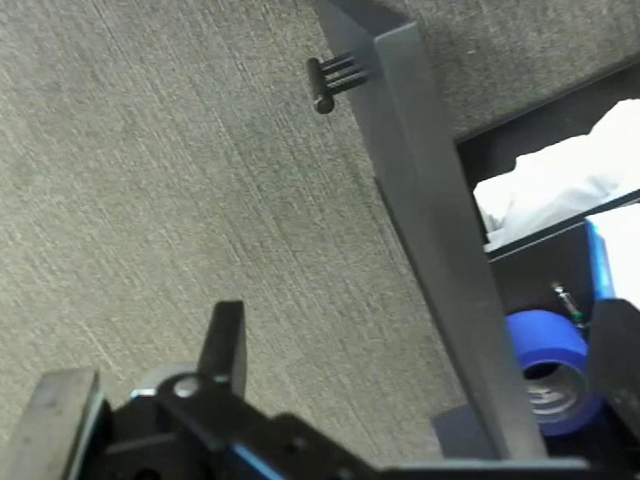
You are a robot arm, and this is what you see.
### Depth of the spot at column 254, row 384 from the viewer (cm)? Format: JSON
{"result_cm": 130.1}

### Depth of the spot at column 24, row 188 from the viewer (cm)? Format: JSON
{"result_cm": 111.5}

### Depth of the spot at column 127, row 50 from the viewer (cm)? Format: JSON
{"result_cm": 103.1}

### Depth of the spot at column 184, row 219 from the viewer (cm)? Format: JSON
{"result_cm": 115.3}

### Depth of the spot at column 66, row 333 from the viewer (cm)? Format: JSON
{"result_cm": 123.7}

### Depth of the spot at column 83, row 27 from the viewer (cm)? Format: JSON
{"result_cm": 101.4}

